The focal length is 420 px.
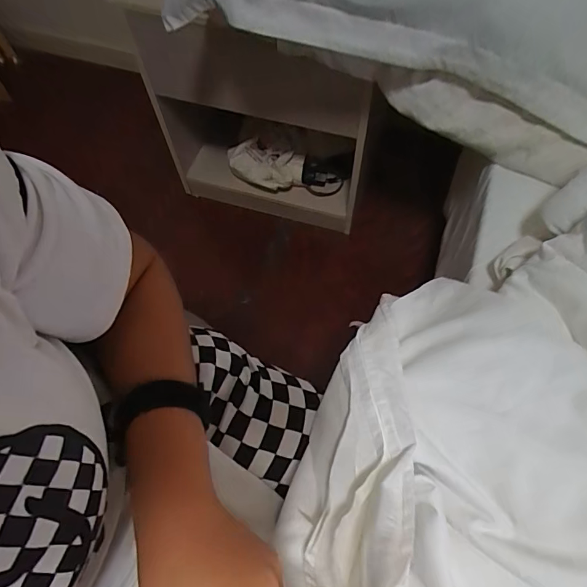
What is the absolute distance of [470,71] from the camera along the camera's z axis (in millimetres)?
610

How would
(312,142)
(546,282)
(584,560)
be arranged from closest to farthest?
(584,560) < (546,282) < (312,142)

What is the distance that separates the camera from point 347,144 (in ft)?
3.578

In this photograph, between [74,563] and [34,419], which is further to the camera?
[74,563]

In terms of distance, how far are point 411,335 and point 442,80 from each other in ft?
1.358

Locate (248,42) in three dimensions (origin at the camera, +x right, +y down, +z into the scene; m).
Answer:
(-0.066, -0.369, 0.614)

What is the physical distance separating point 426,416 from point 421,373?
47mm

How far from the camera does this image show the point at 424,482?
398 millimetres

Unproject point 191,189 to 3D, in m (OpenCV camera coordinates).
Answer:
(-0.302, -0.309, 1.238)

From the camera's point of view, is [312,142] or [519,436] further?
[312,142]

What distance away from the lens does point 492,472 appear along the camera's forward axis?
1.295 feet

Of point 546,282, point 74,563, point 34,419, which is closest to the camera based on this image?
point 34,419

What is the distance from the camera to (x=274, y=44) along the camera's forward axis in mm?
611

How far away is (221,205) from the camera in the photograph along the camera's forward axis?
1240 millimetres

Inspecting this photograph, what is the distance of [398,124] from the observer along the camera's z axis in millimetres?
889

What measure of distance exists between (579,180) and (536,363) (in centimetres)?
29.4

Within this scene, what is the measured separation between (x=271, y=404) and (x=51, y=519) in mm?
266

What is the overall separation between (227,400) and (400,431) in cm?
18.0

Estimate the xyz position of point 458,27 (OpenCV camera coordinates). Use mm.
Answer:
(309, -497, 782)

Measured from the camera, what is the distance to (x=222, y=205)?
1241mm

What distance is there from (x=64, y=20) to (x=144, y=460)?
0.875m

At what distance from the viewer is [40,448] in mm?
201

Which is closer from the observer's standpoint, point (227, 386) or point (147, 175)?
point (227, 386)
